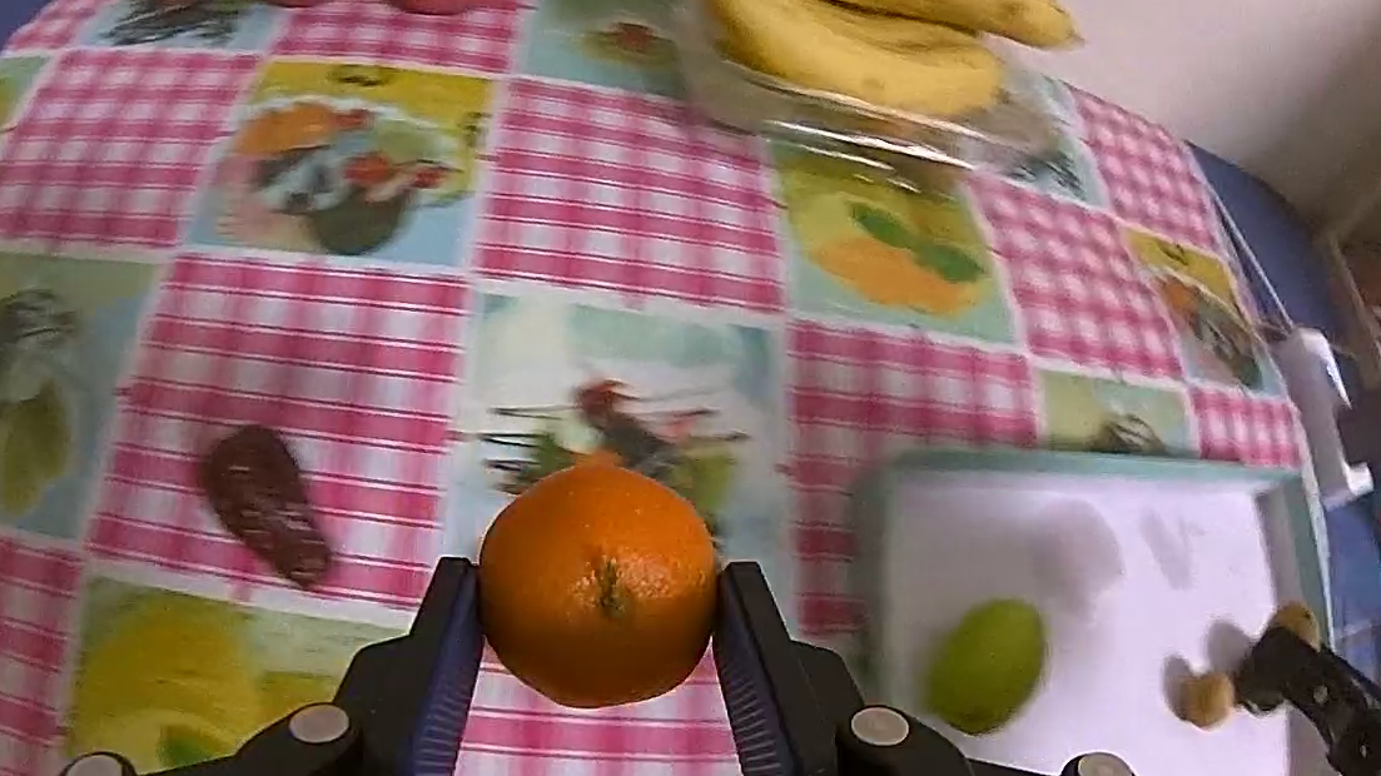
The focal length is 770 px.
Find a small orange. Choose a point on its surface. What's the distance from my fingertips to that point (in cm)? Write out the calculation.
Where the fingertips would meet: pixel (587, 576), depth ~ 13.1 cm
Small orange: pixel (592, 566), depth ~ 10.6 cm
Ahead = object depth - fingertip depth = 10.6 - 13.1 = -2.5 cm
Right of the fingertips ~ 0.1 cm
Down from the fingertips ~ -0.8 cm
Distance = sqrt(ahead**2 + right**2 + down**2) = sqrt((-2.5)**2 + 0.1**2 + (-0.8)**2) = 2.6 cm
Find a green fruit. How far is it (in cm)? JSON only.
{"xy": [983, 673], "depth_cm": 21.1}
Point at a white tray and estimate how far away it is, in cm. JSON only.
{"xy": [1156, 566], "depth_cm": 27.6}
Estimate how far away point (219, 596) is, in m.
0.222
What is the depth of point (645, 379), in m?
0.281
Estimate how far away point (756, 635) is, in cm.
9.1
